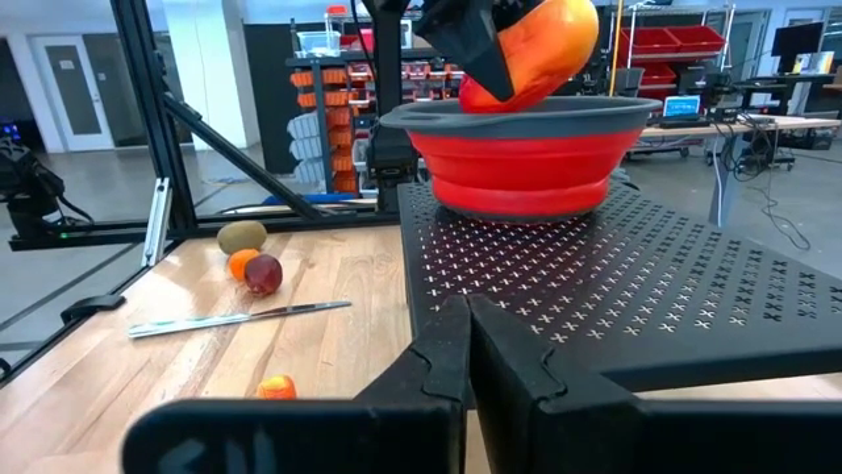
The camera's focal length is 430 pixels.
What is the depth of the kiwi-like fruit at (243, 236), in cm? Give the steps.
Actual span ~ 7.1 cm
Edge pixels: (217, 241), (266, 232)
Span in the image = sqrt((266 - 217)**2 + (241 - 232)**2) = 50 px
Depth = focal length * actual span / span in the image = 430 * 7.1 / 50 = 61.1 cm
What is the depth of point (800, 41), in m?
4.249
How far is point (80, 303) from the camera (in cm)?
51.3
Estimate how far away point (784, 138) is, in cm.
286.3
